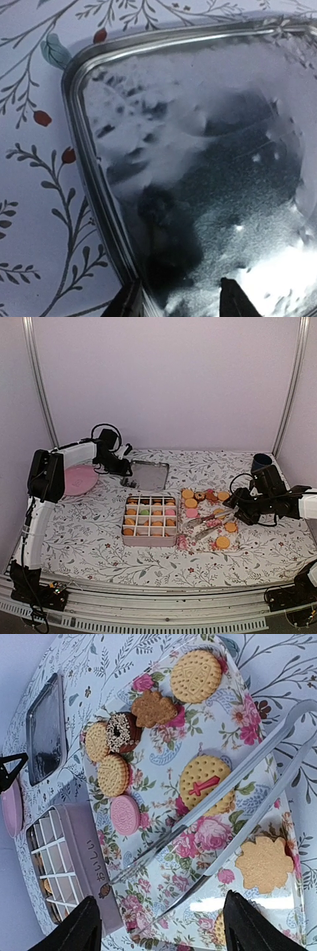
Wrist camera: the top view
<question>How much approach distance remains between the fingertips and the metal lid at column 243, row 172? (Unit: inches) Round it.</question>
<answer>2</answer>
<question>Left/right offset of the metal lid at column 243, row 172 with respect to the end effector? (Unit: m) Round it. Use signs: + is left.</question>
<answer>-0.03</answer>
